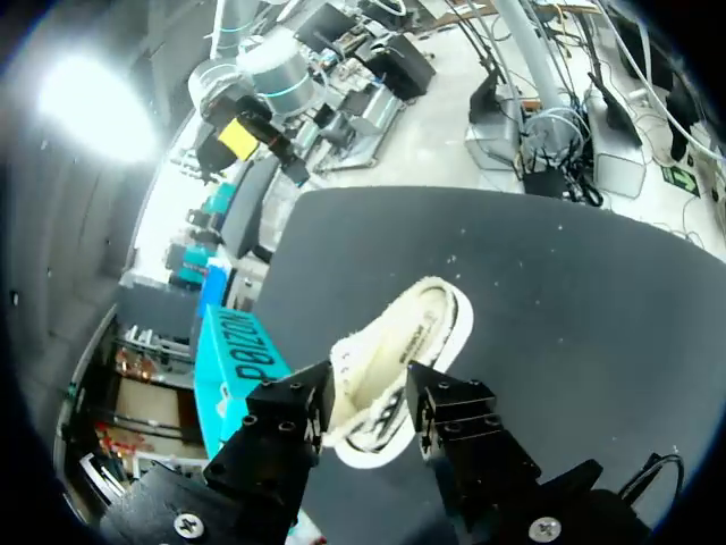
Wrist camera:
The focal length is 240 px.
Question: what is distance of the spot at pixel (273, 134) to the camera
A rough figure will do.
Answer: 25 cm

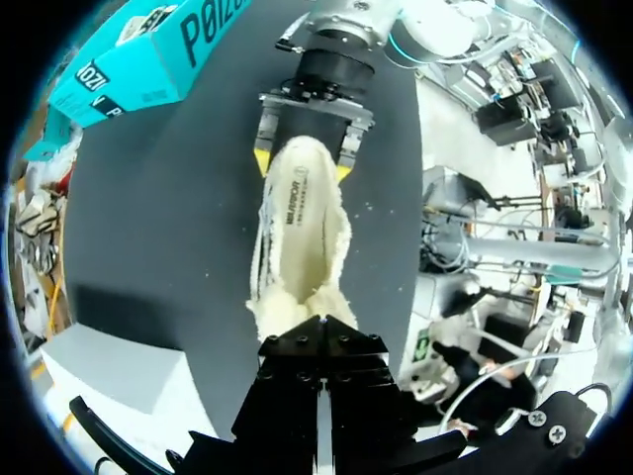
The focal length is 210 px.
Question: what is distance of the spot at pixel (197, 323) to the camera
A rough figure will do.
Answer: 24 cm

